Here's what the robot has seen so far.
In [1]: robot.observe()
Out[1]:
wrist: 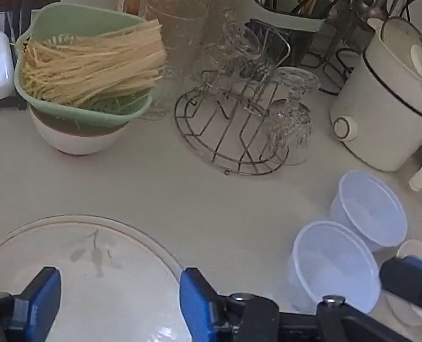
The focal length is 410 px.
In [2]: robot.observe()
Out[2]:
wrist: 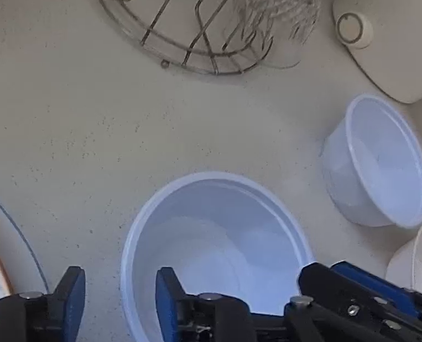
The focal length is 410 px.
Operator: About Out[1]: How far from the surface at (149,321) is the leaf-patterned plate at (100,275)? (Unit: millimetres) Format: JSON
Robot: {"answer_mm": 62}
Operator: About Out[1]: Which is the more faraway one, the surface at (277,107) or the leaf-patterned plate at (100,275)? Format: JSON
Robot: {"answer": "surface at (277,107)"}
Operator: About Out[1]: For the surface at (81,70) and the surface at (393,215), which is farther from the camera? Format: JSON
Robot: {"answer": "surface at (393,215)"}
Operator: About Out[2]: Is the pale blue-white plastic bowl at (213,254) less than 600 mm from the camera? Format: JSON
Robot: {"answer": true}
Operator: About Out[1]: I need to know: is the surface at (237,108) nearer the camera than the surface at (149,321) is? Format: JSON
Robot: {"answer": false}
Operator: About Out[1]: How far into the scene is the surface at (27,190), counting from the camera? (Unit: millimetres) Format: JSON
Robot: {"answer_mm": 406}
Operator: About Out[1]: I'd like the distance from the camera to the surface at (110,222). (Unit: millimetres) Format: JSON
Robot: {"answer_mm": 367}
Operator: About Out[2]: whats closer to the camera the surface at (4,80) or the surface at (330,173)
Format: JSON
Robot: {"answer": "surface at (4,80)"}
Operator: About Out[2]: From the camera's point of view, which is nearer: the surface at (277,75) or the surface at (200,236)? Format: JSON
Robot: {"answer": "surface at (200,236)"}
